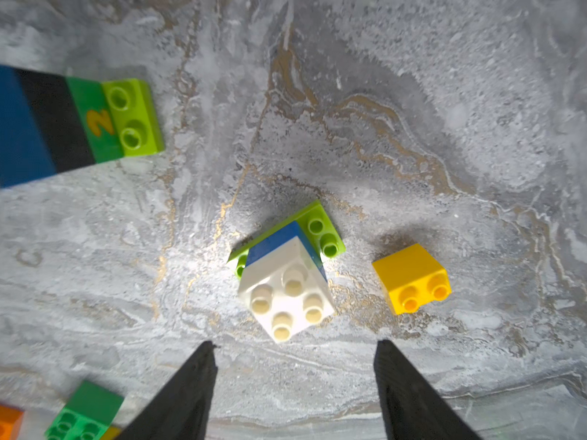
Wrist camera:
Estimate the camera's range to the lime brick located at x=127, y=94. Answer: 0.109 m
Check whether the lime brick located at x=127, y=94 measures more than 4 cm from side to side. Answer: No
